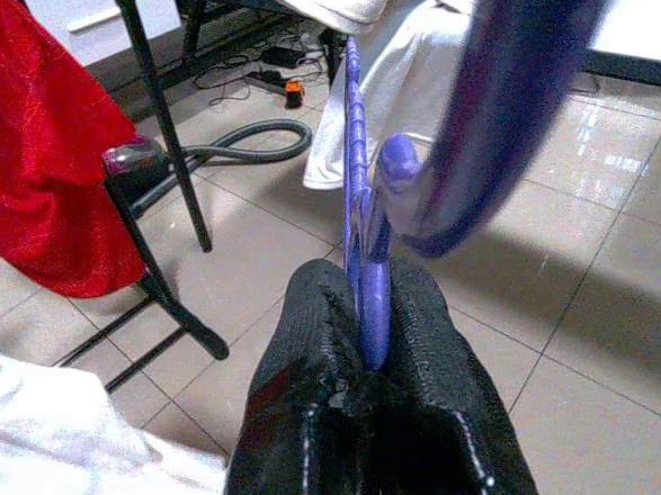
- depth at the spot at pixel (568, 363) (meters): 0.943
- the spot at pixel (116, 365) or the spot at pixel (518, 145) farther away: spot at pixel (116, 365)
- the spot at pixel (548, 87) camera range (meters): 0.059
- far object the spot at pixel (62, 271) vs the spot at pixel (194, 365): spot at pixel (194, 365)
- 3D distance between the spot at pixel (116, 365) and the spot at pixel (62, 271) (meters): 0.306
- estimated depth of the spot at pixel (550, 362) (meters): 0.947
